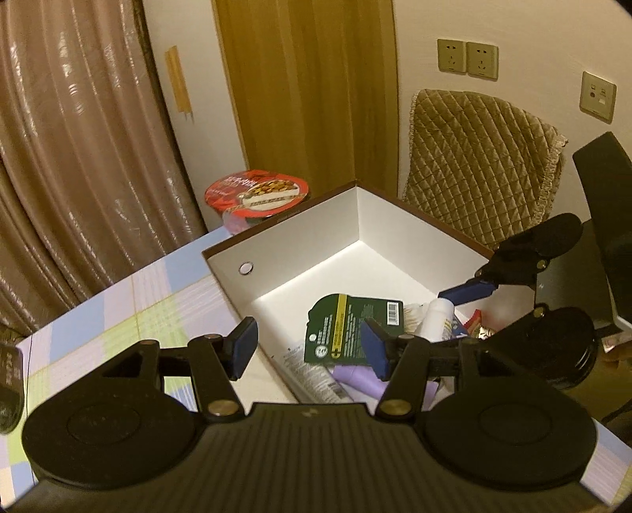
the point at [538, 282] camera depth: 14.3 cm
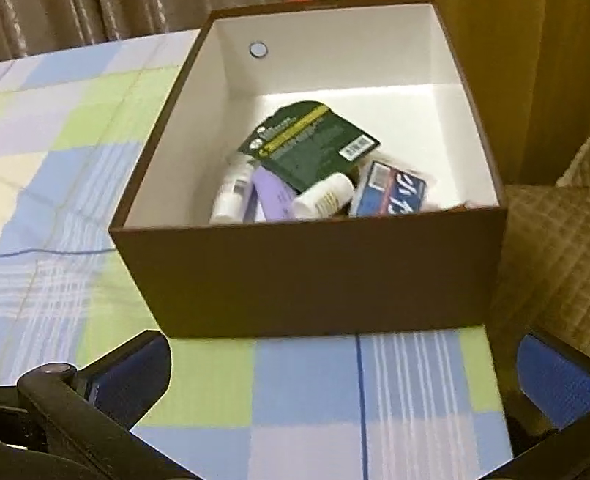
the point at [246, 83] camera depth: 60.9 cm
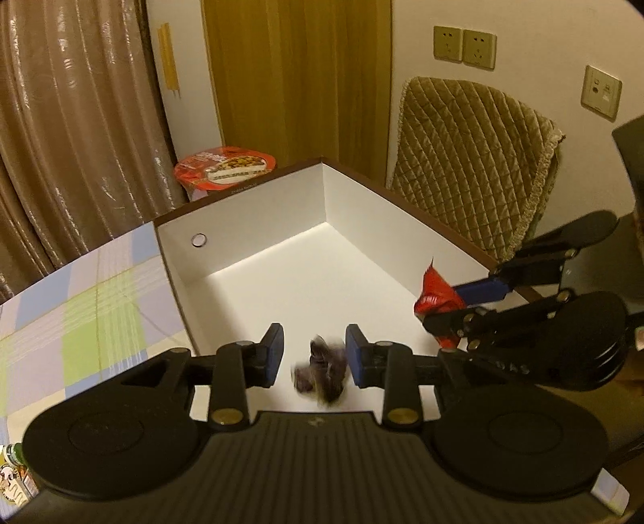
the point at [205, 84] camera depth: 50.6 cm
